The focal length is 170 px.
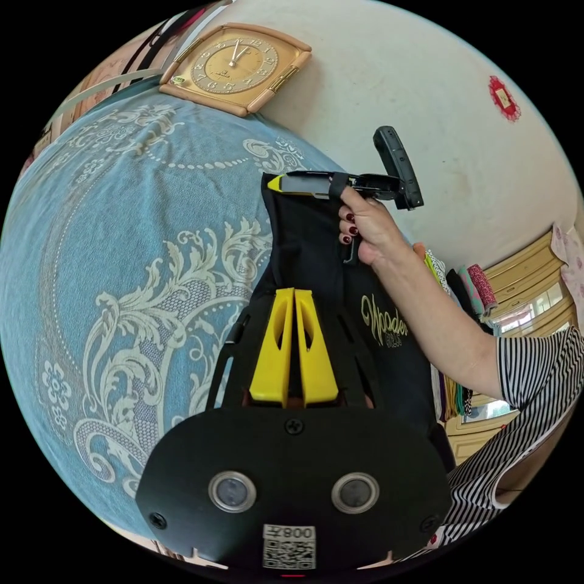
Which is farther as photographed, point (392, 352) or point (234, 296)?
point (392, 352)

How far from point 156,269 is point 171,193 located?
0.138m

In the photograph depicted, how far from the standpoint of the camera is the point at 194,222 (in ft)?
0.695

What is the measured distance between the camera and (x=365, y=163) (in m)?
0.734

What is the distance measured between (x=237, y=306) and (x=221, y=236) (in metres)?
0.111

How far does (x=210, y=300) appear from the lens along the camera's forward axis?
7.66 inches

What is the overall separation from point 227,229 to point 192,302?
12.9cm

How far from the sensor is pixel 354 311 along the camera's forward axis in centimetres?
36.0

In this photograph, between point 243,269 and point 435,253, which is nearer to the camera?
point 243,269

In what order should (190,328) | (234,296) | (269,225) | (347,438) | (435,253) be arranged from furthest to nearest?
1. (435,253)
2. (269,225)
3. (234,296)
4. (190,328)
5. (347,438)

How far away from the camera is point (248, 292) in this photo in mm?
228

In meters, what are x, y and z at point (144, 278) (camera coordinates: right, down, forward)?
(-0.175, -0.019, 0.150)

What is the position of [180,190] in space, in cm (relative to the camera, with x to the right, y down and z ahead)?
(-18.8, -17.3, 21.0)

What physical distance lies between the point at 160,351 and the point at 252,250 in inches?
7.51

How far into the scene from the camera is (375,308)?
421 millimetres

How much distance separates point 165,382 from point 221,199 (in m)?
0.286

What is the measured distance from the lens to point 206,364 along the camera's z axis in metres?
0.165

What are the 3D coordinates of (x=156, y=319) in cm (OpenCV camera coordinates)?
(-15.2, 2.6, 14.8)

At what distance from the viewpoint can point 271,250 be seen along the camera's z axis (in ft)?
0.926

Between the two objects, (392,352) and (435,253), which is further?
(435,253)

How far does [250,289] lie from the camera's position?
0.232 m

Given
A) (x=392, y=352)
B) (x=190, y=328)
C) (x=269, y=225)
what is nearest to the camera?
(x=190, y=328)

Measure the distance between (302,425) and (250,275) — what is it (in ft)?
0.712
